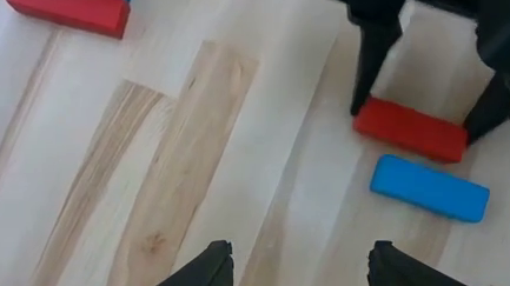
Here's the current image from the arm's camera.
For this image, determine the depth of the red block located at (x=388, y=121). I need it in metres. 0.256 metres
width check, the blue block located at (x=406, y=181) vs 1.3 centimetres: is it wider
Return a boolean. true
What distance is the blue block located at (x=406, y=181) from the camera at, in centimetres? 25.3 centimetres
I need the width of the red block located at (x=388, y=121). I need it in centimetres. 2.6 centimetres
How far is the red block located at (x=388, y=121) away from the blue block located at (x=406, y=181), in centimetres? 4.2 centimetres
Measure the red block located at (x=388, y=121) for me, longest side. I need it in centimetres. 7.5 centimetres
